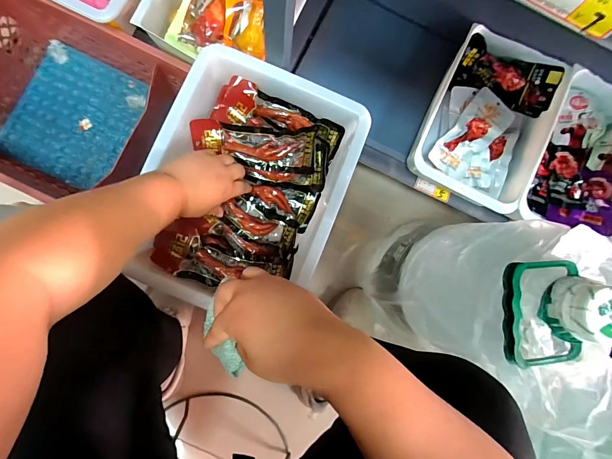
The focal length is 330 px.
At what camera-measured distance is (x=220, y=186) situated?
44.4 centimetres

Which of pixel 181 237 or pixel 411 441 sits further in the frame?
pixel 181 237

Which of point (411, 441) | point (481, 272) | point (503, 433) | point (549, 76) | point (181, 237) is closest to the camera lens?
point (411, 441)

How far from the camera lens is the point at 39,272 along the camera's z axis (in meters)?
0.21

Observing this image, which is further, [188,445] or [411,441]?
[188,445]

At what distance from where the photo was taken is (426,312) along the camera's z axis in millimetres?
482

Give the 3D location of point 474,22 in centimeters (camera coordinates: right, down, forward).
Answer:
(32.7, -40.5, 66.1)

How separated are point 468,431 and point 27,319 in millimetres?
309

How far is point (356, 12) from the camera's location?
72.3 centimetres

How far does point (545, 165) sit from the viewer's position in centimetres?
70.1

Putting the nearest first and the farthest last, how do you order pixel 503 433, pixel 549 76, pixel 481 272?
1. pixel 503 433
2. pixel 481 272
3. pixel 549 76

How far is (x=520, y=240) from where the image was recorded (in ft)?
1.41

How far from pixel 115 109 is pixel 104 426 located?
2.255ft

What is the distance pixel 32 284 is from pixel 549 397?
483mm

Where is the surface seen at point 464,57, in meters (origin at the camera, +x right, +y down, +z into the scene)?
(0.322, -0.352, 0.690)

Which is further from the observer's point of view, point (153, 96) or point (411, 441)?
point (153, 96)

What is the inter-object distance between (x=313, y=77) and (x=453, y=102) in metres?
0.30

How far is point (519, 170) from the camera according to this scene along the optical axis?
675 mm

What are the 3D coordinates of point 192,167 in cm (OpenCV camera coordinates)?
(-14.8, -8.2, 42.6)

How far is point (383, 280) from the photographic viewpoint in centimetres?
65.5

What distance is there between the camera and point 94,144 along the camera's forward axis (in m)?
0.73

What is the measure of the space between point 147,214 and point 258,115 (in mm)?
269

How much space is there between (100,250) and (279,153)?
1.073 feet
